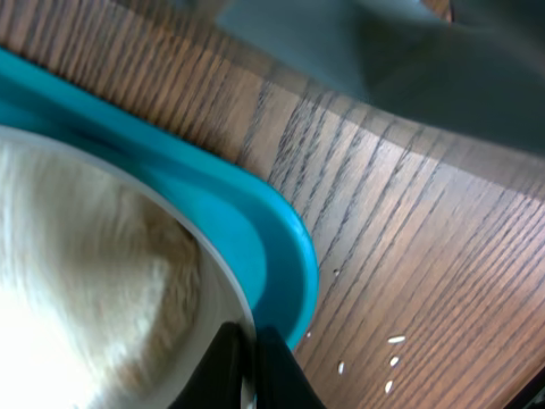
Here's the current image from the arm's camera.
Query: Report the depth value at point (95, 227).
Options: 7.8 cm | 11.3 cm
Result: 11.3 cm
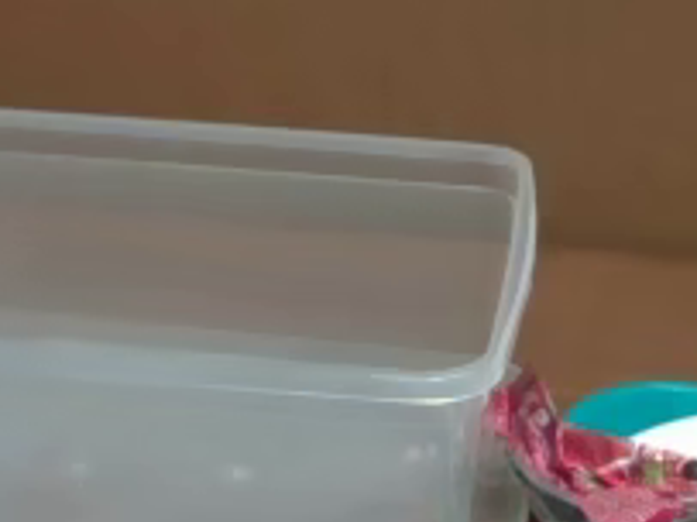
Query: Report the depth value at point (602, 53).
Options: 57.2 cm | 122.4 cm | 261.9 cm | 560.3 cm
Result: 57.2 cm
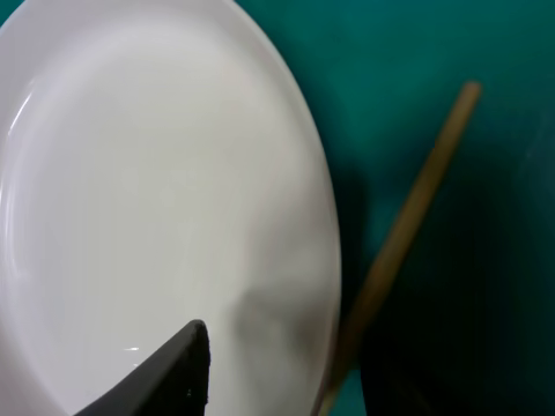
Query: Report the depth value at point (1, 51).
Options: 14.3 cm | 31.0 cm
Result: 14.3 cm
